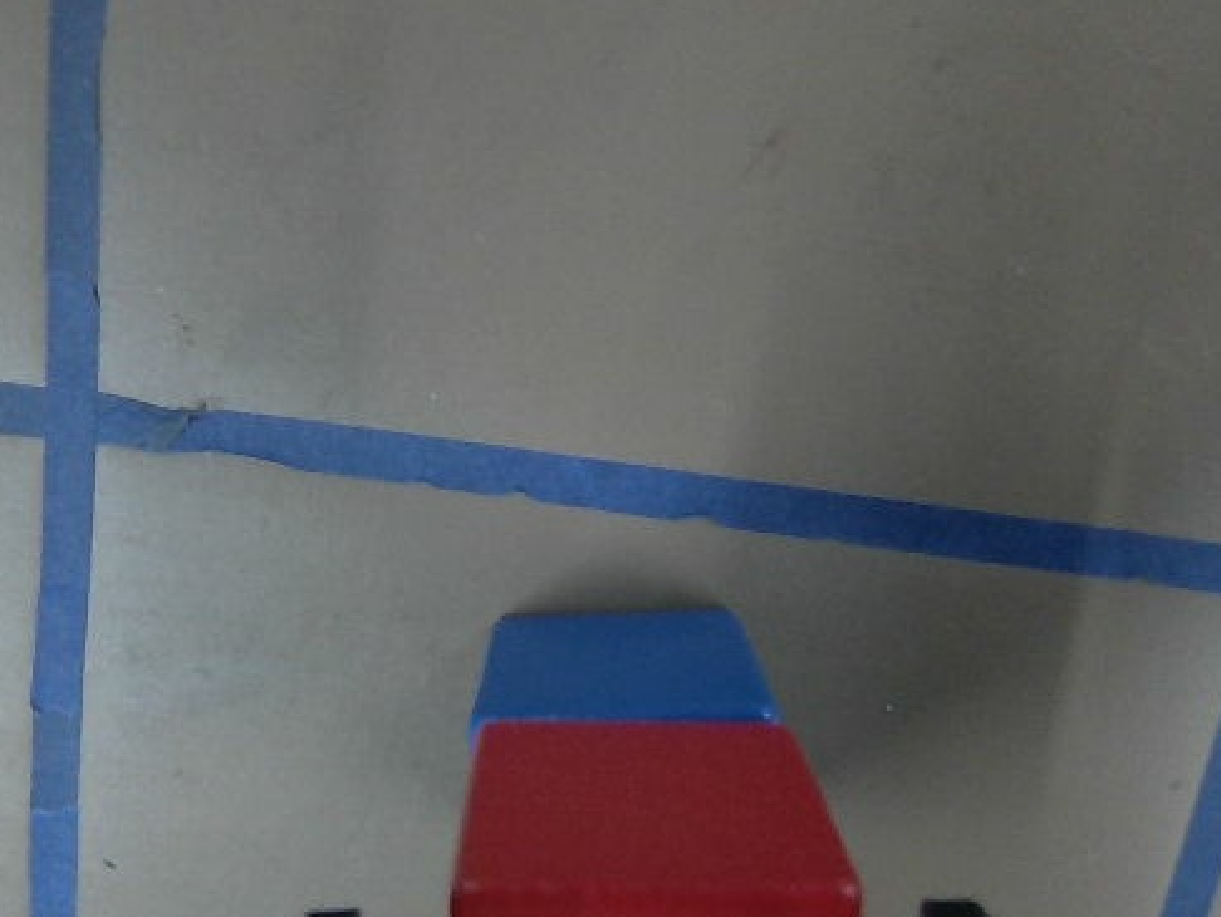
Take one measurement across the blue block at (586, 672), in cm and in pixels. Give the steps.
True size ≈ 4.9 cm
Edges: (481, 682), (757, 658)
Size in the image = √((757 − 481)² + (682 − 658)²) = 277 px
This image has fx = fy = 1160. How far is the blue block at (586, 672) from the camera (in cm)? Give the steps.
Depth = focal length × true size / size in the image = 1160 × 4.9 / 277 = 20.5 cm
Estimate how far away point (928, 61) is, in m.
0.204
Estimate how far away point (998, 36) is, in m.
0.203
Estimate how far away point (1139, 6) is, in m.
0.201
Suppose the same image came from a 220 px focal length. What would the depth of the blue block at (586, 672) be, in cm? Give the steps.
Depth = focal length × true size / size in the image = 220 × 4.9 / 277 = 3.9 cm
